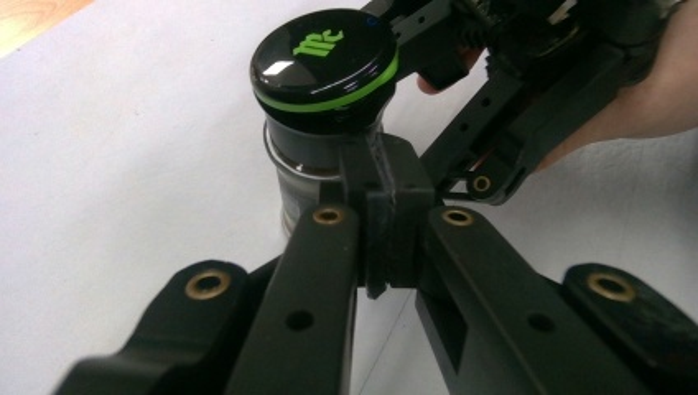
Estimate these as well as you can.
**Under 8.8 cm from the camera, point column 41, row 204?**
no

**What's the range from the camera to the black cap near column 325, row 53 (cm)? Round it. Tell me briefly.**
The black cap near column 325, row 53 sits about 10 cm away.

**Give me the range from the camera to point column 221, row 226. Answer in cm. Round it. Tell me briefly.**
It's about 19 cm away.

**How far does the camera sit from point column 224, row 246 (cm)? Round it. Tell me briefly.**
Estimated at 18 cm.

